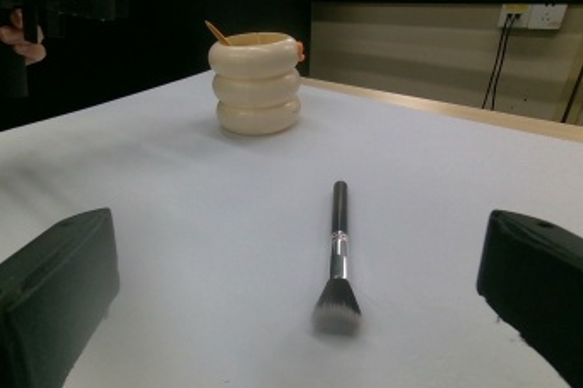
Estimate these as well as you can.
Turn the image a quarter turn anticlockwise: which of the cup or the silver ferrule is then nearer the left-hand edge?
the cup
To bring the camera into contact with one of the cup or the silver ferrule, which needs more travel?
the cup
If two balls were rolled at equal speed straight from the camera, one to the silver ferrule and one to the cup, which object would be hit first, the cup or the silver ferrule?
the silver ferrule
